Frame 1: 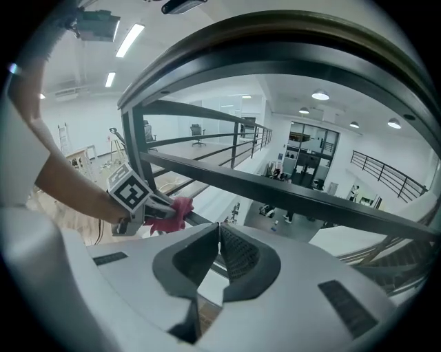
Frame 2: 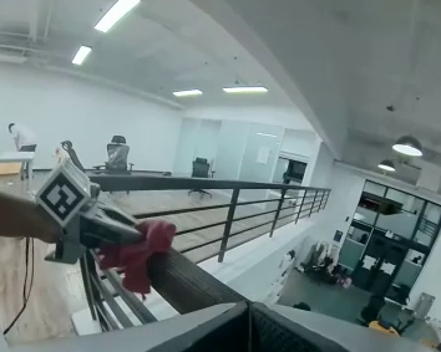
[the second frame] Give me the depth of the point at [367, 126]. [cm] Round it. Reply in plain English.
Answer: In camera coordinates, the point at [367, 126] has a depth of 495 cm.
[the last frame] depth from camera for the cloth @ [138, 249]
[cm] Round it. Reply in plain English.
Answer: Relative to the camera, the cloth @ [138, 249] sits at a depth of 31 cm.
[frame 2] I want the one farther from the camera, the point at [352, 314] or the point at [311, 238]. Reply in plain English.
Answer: Checking the point at [352, 314] against the point at [311, 238], the farther from the camera turns out to be the point at [311, 238].
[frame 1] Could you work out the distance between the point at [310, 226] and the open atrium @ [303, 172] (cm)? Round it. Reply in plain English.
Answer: The distance separating the point at [310, 226] and the open atrium @ [303, 172] is roughly 430 cm.
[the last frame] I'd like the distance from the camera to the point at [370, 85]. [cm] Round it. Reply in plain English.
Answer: Along the camera's viewing axis, the point at [370, 85] is 310 cm out.
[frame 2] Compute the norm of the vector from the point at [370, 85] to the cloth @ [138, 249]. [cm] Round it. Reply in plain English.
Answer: Measured in 3D, the distance from the point at [370, 85] to the cloth @ [138, 249] is 471 cm.
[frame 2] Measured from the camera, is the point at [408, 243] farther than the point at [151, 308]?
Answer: yes
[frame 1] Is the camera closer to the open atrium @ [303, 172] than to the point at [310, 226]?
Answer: no
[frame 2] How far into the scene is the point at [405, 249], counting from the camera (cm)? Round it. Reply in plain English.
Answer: The camera is separated from the point at [405, 249] by 475 cm.
